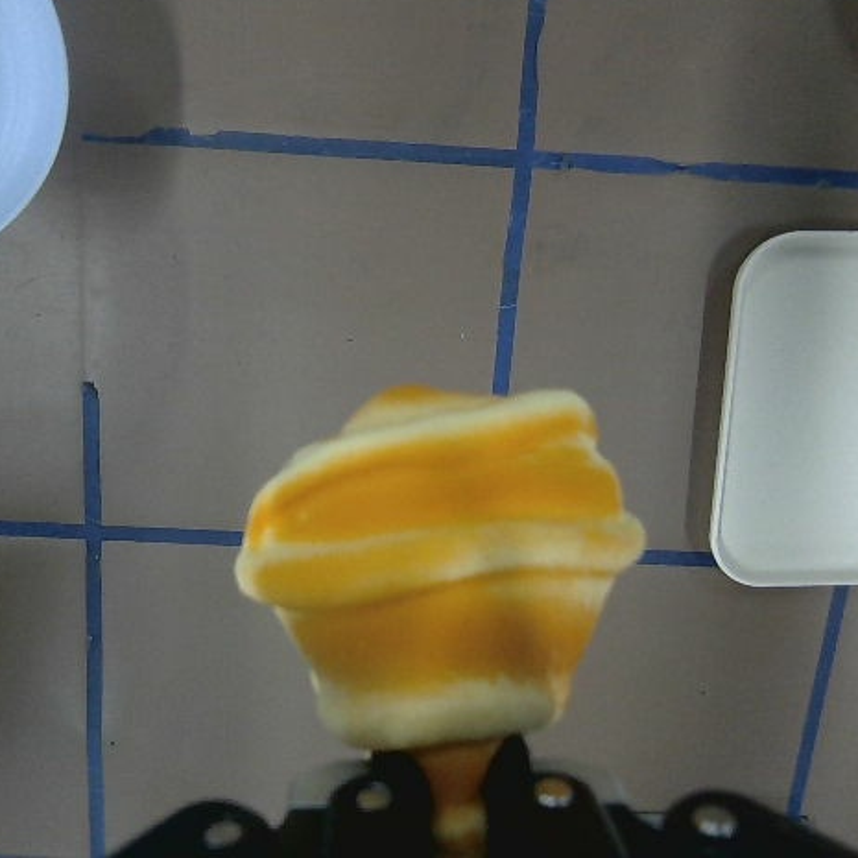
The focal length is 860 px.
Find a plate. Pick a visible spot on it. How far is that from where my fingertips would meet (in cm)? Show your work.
Where the fingertips would meet: pixel (437, 724), depth: about 16.0 cm
Plate: pixel (840, 429), depth: about 52.8 cm
Forward = object depth - fingertip depth = 52.8 - 16.0 = 36.8 cm
Right of the fingertips: about 27.5 cm
Down from the fingertips: about -4.9 cm
Distance = sqrt(forward^2 + right^2 + down^2) = sqrt(36.8^2 + 27.5^2 + (-4.9)^2) = 46.2 cm
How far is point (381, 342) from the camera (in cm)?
51.1
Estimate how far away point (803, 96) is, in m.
0.484
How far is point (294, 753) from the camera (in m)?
0.574
